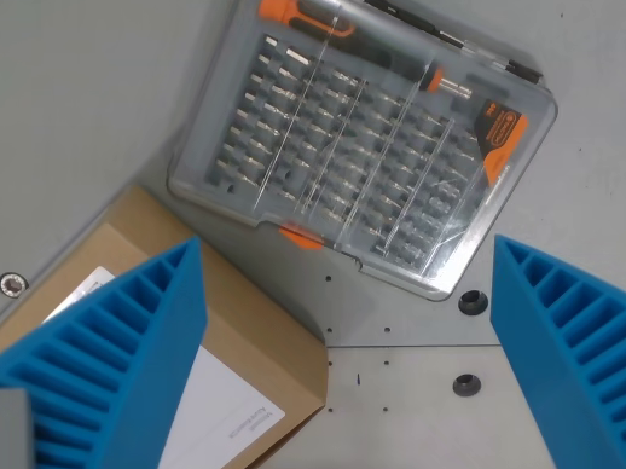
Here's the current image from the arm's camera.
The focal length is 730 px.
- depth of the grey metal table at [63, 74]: 394 millimetres.
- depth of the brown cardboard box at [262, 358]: 389 millimetres.
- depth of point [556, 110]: 376 millimetres.
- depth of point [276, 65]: 372 millimetres.
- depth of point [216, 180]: 397 millimetres.
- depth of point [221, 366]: 390 millimetres.
